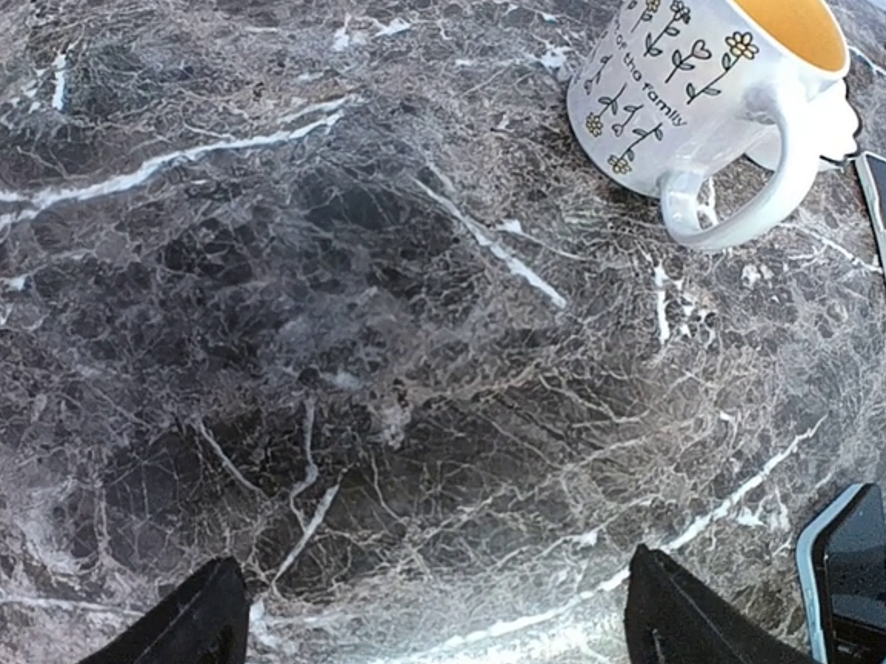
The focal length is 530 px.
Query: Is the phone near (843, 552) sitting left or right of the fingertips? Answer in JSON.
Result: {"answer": "right"}
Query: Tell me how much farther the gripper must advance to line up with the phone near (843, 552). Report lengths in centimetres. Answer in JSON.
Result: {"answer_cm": 7.2}
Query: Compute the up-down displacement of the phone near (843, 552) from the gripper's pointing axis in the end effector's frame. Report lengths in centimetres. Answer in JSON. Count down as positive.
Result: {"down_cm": 11.7}
